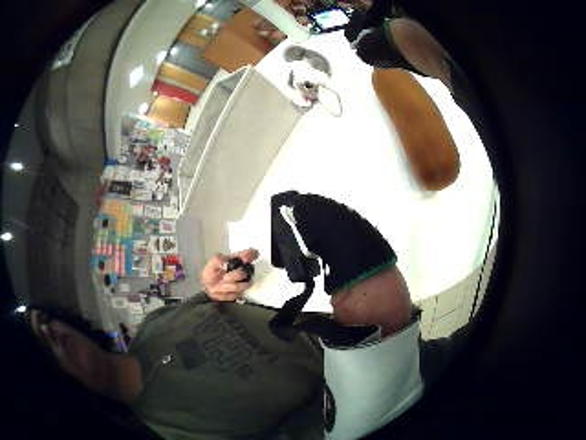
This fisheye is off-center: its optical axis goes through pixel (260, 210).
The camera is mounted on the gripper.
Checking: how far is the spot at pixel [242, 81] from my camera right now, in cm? 17.6 cm
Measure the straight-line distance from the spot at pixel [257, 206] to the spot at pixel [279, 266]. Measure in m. 0.155 m
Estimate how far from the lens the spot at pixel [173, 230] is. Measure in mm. 2146 mm
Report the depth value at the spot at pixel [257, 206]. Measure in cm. 35.6 cm
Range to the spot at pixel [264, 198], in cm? 34.1 cm
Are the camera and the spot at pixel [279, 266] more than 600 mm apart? no
